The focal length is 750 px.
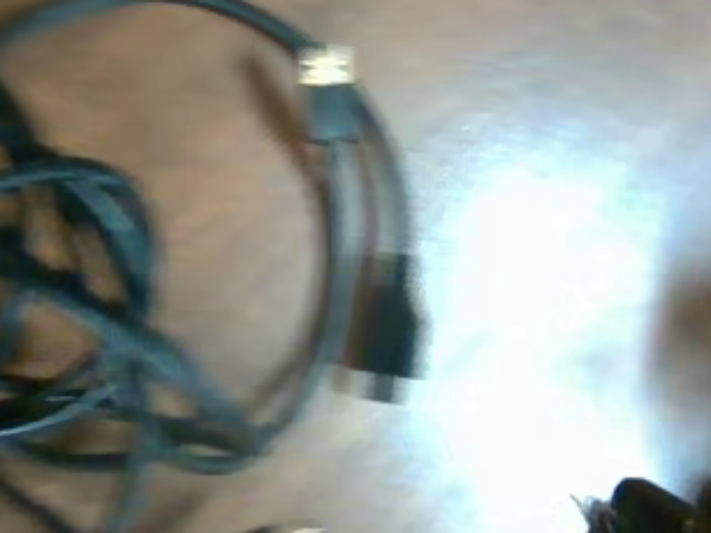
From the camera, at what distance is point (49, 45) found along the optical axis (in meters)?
0.221

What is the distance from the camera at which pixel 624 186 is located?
33.4cm

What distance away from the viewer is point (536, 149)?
0.312m

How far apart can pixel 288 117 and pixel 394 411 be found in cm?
11.2

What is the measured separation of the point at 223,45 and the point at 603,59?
0.169 m

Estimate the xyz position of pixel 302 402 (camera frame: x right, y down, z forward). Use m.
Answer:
(-0.019, 0.047, 0.261)

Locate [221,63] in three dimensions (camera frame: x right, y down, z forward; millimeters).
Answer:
(-45, -68, 248)

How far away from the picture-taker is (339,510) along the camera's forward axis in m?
0.267

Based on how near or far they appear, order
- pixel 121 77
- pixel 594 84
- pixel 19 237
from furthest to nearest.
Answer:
pixel 594 84 > pixel 121 77 > pixel 19 237

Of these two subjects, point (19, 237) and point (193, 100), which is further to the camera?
point (193, 100)

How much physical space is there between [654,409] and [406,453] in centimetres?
12.4

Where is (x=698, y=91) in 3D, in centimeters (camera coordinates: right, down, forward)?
(15.2, -7.9, 35.7)

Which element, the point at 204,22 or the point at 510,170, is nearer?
the point at 204,22

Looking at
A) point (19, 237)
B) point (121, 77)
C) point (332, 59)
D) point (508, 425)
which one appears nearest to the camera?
point (19, 237)

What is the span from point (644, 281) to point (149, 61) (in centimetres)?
22.7

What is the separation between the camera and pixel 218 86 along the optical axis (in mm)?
248

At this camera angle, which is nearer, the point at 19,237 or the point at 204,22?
the point at 19,237

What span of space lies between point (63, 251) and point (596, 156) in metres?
0.220

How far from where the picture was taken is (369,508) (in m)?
0.273

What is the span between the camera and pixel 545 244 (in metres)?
0.313

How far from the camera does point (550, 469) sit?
31.3cm

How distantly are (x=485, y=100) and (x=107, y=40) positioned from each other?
14.6cm

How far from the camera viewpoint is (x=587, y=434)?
12.69 inches
